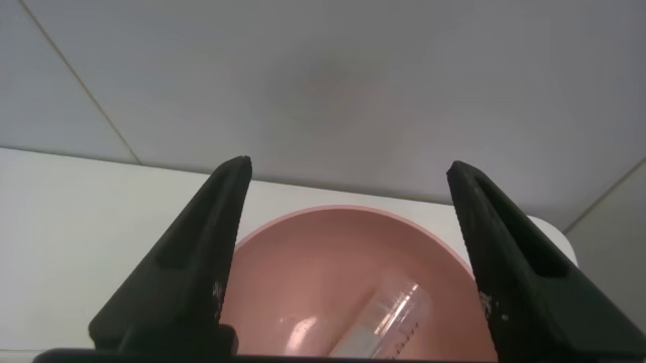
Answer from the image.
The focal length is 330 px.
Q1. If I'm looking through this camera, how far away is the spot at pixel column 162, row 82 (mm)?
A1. 233 mm

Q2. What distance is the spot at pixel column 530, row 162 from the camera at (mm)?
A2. 229 mm

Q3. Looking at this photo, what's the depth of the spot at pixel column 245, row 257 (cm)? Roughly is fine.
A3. 18 cm

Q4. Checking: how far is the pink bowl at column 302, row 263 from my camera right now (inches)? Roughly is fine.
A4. 8 in

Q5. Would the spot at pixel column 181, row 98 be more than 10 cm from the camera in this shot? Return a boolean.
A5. True

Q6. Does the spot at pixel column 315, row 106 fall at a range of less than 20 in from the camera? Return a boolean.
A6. True

